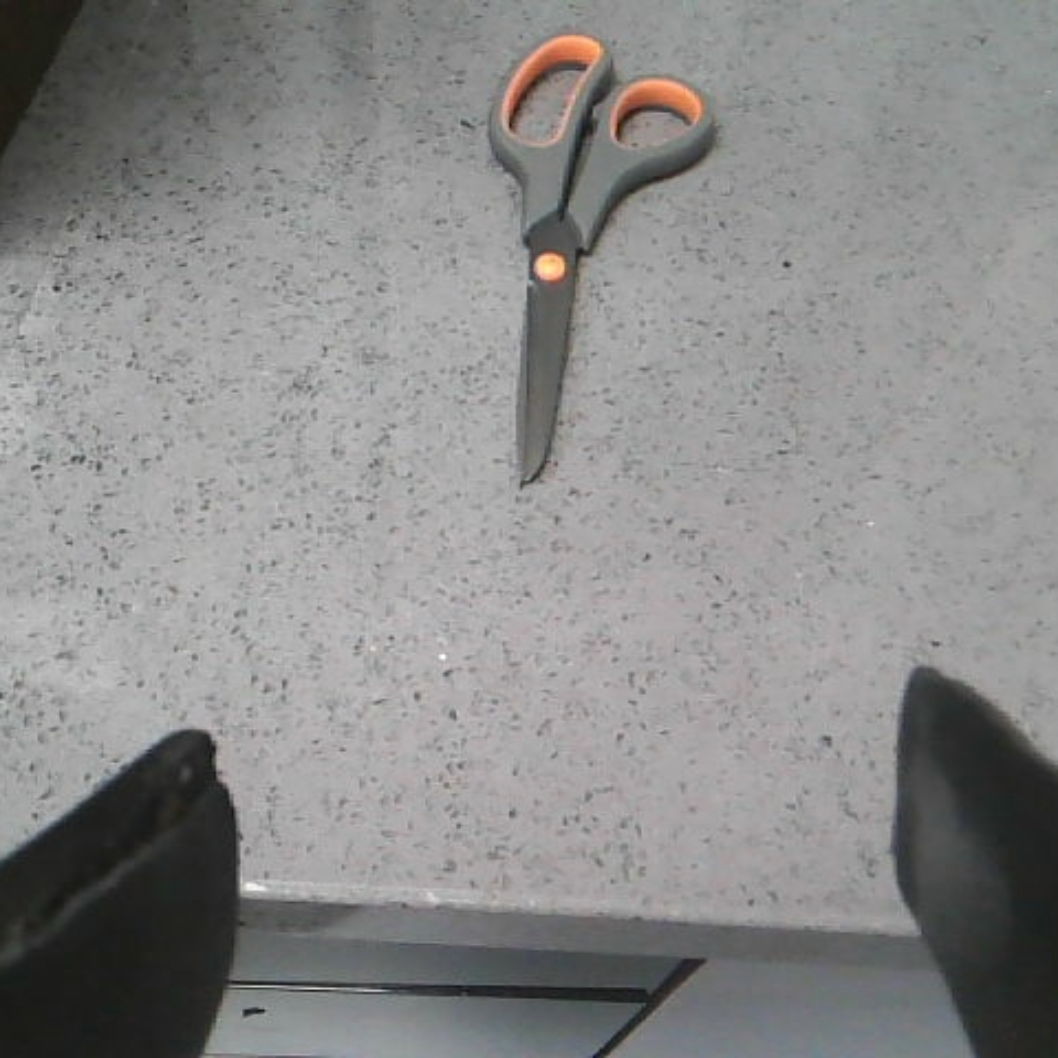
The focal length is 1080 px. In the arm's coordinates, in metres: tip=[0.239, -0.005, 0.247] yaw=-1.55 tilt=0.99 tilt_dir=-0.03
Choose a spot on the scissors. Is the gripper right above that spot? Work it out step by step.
Scissors: pixel (574, 175)
Where the gripper would land: (524, 1045)
Offset right in the image ~ 0.014 m
Offset up in the image ~ 0.274 m
Image right, in the arm's axes = (cos(yaw), sin(yaw)) = (cos(-1.55), sin(-1.55)) = (0.021, -1.000)
Image up, in the arm's axes = (-sin(yaw), cos(yaw)) = (1.000, 0.021)
Move = offset right * image right + offset up * image up = 0.014 * (0.021, -1.000) + 0.274 * (1.000, 0.021) = (0.274, -0.008) m
Target = tip + move = (0.239, -0.005) + (0.274, -0.008) = (0.513, -0.013) m
Length of the move = sqrt(0.274**2 + (-0.008)**2) = 0.274 m
Lined up (within 0.02 m)? 0.274 >= 0.02, so no
